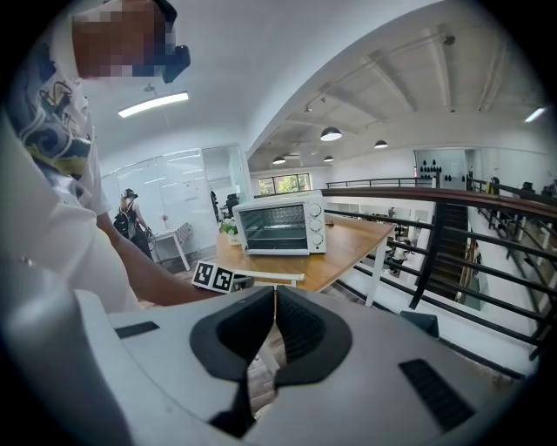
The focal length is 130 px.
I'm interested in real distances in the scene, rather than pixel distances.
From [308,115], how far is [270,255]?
465.3 cm

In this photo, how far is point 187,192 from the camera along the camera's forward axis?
2.828 meters

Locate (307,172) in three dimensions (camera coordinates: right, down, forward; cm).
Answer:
(136.4, -233.5, 592.2)

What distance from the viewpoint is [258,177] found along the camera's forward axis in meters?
5.029

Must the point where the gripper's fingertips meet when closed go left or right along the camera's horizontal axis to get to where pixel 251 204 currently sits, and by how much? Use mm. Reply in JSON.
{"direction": "left", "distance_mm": 116}

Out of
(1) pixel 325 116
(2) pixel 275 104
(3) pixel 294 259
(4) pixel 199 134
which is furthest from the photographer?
(1) pixel 325 116

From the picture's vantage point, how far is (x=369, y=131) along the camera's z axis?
155.06 inches

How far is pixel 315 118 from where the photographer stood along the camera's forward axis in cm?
367.0

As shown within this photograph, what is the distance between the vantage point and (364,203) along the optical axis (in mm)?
4123

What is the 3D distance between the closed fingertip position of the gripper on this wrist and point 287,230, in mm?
507

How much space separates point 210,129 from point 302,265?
12.154ft

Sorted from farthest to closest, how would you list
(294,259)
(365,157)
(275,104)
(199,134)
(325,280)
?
(365,157)
(199,134)
(275,104)
(294,259)
(325,280)

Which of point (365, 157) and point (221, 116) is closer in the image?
point (221, 116)

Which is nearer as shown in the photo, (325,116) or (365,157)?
(325,116)

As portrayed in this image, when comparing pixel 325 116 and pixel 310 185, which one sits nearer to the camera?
pixel 325 116

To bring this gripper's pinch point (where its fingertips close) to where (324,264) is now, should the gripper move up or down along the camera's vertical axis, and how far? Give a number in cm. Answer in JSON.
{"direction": "down", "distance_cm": 12.8}

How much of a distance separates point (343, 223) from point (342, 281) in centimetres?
72.6

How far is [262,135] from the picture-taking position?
7.648 feet

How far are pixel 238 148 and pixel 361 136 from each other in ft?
15.778

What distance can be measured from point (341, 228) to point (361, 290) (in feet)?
2.493

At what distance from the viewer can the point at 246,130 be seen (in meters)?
2.899

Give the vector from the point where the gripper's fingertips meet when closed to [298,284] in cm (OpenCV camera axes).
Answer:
(7.8, 17.0, 32.9)

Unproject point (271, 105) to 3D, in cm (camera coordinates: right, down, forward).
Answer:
(-10.8, -183.5, 168.9)

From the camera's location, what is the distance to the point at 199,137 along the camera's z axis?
2.607 metres

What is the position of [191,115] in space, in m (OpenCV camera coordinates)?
(-2.128, -2.571, 2.311)

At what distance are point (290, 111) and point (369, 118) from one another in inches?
157.94

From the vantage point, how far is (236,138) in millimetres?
2966
